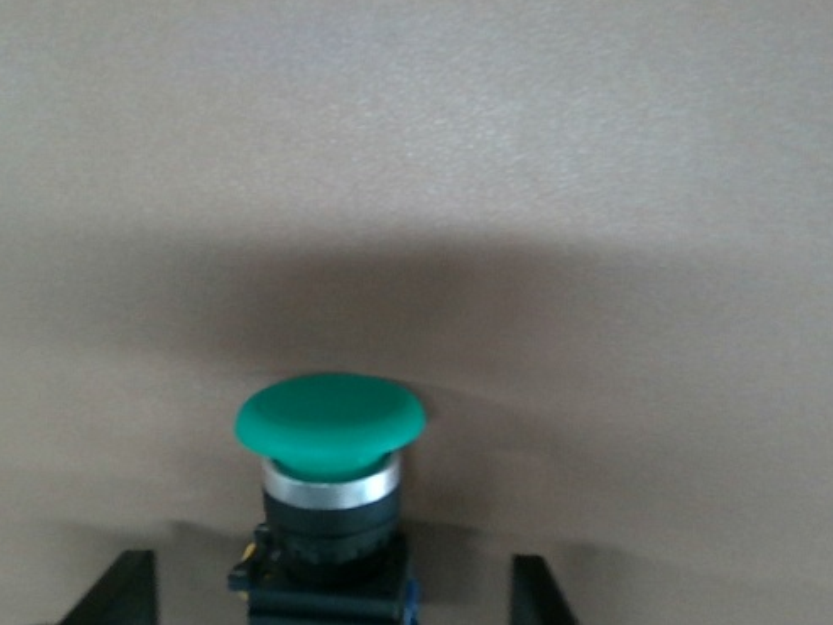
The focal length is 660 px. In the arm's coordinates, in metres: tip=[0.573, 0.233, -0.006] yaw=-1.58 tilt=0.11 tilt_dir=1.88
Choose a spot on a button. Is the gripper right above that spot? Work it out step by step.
Button: pixel (330, 419)
Spot straight below the gripper: (339, 575)
Gap right in the picture ≈ 0.004 m
Gap up in the picture ≈ 0.048 m
Picture right, in the arm's axes = (cos(yaw), sin(yaw)) = (cos(-1.58), sin(-1.58)) = (-0.009, -1.000)
Picture up, in the arm's axes = (-sin(yaw), cos(yaw)) = (1.000, -0.009)
Move = gap right × picture right + gap up × picture up = 0.004 × (-0.009, -1.000) + 0.048 × (1.000, -0.009) = (0.048, -0.004) m
Target = tip + move = (0.573, 0.233) + (0.048, -0.004) = (0.621, 0.229) m
Length of the move = √(0.048² + (-0.004)²) = 0.048 m
Lined up (within 0.02 m)? 0.048 ≥ 0.02, so no
